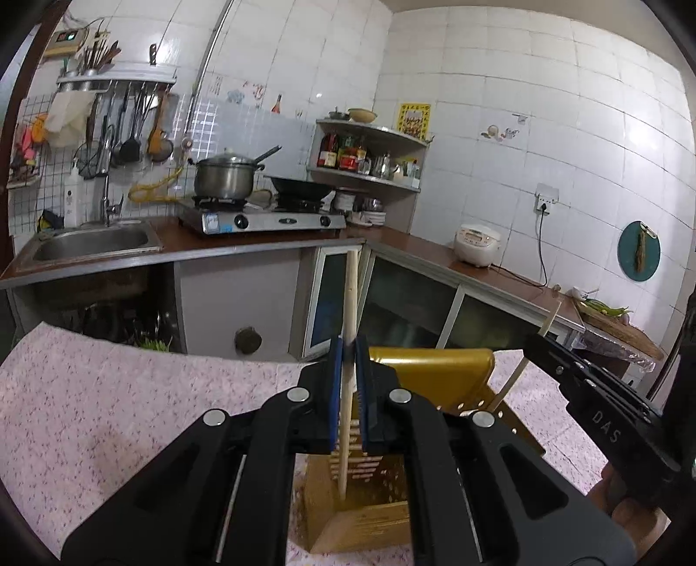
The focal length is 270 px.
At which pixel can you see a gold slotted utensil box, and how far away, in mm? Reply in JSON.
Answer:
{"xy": [435, 370], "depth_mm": 163}

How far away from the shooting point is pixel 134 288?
657 mm

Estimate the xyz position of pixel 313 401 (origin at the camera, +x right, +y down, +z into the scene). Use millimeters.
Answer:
(-11, 40, 79)

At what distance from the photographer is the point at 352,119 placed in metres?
1.474

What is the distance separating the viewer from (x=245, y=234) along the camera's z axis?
933 mm

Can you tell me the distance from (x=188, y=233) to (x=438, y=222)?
4.758ft

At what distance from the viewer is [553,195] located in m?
1.165

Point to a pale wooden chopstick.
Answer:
(350,300)

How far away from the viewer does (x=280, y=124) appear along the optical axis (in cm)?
135.0

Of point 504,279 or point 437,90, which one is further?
point 437,90

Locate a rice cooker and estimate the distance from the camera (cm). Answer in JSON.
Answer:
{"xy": [476, 245], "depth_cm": 119.5}

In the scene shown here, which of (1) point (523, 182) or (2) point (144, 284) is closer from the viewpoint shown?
(2) point (144, 284)

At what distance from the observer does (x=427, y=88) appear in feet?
4.992

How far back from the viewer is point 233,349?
103.3 centimetres

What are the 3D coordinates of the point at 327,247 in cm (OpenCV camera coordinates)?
(-8.7, -13.4, 117.1)

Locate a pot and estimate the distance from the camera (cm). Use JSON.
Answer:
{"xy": [224, 176], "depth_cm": 86.3}

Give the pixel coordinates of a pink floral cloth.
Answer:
(108,392)

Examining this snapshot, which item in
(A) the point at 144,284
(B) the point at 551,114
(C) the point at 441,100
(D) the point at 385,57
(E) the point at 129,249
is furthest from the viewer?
(D) the point at 385,57

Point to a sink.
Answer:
(91, 240)

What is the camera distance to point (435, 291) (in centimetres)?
118.3

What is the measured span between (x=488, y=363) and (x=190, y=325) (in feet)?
3.024

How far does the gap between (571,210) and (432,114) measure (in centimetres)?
111.3

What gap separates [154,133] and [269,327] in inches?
40.30
